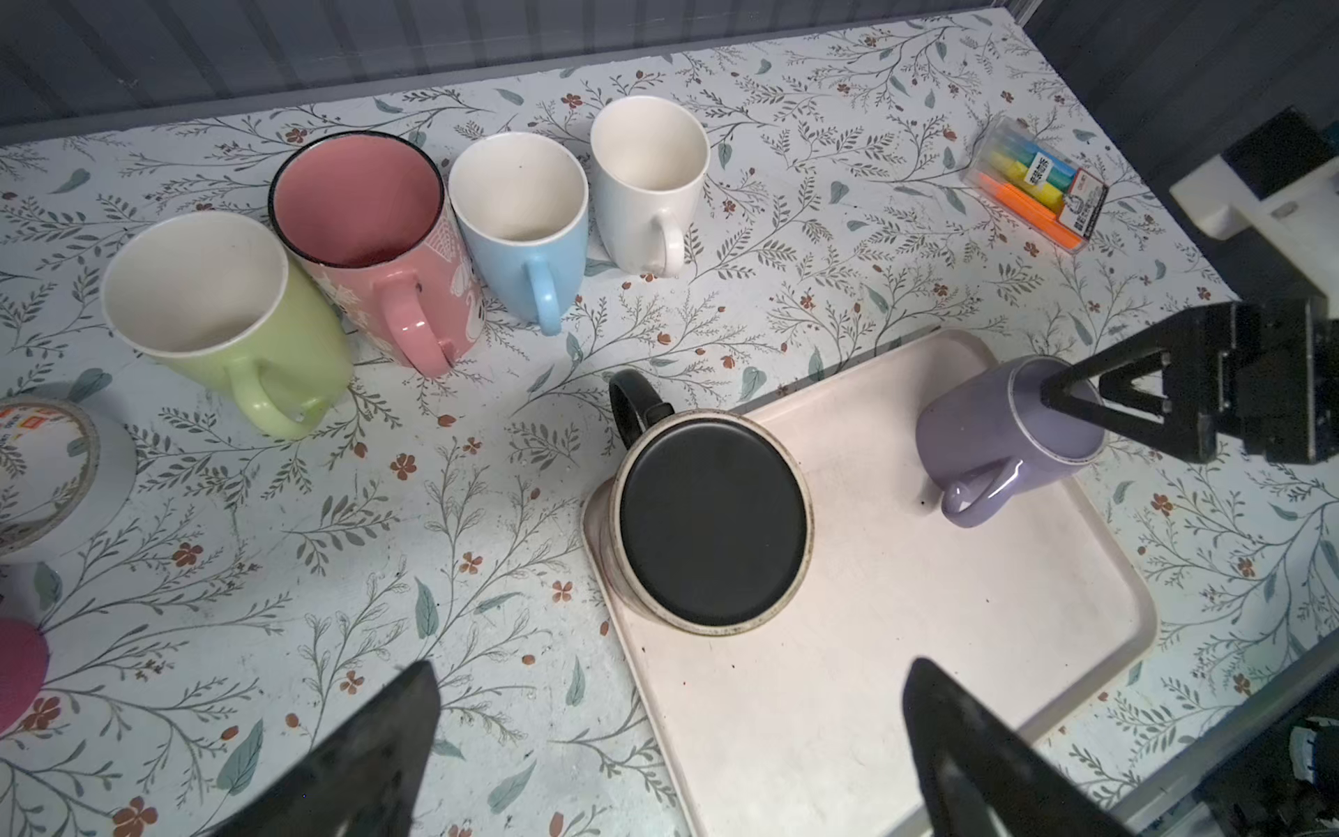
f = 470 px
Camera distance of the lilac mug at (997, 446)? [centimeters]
32.1

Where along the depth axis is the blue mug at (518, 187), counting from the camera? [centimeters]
32.8

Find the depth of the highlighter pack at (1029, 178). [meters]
0.487

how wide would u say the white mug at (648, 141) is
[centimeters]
7.2

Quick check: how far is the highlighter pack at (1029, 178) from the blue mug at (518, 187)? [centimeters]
51.1

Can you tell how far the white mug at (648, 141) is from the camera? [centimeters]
34.9

